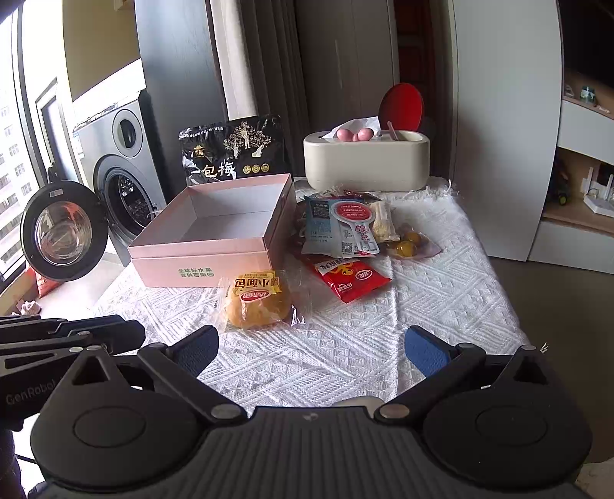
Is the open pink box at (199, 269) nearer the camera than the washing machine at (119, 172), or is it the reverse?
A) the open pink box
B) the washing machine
A)
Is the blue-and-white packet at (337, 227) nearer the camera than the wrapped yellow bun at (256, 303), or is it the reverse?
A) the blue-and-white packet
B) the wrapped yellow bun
B)
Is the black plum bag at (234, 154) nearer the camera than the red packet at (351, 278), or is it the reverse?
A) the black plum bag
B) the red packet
B)
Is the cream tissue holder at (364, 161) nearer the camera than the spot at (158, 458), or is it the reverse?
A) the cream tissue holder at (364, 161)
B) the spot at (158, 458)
B)
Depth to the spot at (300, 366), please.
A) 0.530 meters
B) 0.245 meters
B)
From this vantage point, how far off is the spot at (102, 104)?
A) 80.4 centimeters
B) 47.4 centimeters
A)
